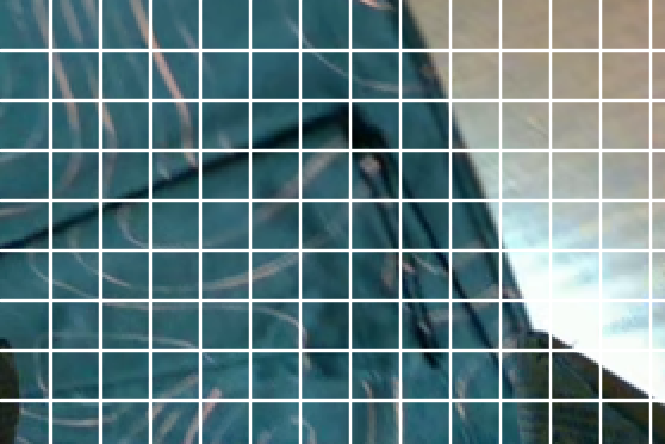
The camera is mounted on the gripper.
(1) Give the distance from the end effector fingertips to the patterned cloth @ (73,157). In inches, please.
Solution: 5.6 in
